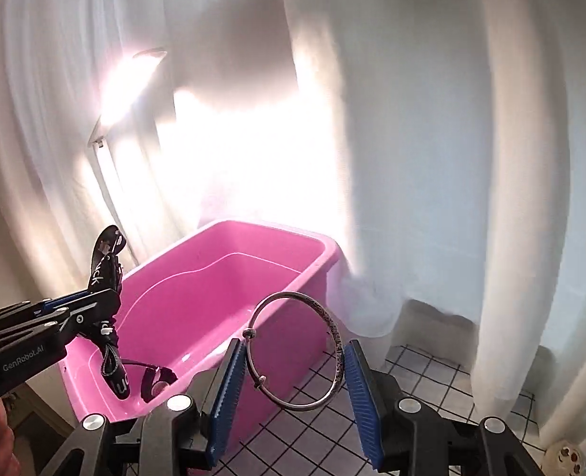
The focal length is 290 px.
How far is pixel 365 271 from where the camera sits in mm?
331

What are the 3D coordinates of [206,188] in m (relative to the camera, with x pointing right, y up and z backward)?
(-0.143, 0.085, -0.471)

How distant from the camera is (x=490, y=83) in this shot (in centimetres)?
21.4

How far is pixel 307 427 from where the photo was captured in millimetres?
331

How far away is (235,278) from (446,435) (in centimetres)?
50.1

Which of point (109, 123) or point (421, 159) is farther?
point (109, 123)

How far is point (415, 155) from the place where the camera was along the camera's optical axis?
0.313 m

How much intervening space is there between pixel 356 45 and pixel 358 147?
4.01 inches

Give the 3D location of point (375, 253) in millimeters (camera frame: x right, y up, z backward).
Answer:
(91, -16, -315)

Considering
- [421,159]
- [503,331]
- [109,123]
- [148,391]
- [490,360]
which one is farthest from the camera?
[109,123]

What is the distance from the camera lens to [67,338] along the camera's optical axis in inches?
4.73

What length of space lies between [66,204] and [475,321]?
2.598 ft

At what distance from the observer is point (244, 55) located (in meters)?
0.366

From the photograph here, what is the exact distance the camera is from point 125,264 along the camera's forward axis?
0.594m

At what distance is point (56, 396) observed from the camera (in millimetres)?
504

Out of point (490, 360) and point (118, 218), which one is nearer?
point (490, 360)

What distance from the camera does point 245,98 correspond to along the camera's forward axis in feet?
1.337

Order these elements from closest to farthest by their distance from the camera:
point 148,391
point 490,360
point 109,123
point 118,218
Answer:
point 490,360 < point 148,391 < point 109,123 < point 118,218

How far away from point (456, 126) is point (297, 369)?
0.378m

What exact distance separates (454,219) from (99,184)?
0.637 m

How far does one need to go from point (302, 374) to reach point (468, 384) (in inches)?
10.21

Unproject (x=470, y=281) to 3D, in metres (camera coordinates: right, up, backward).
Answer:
(0.227, -0.048, -0.323)
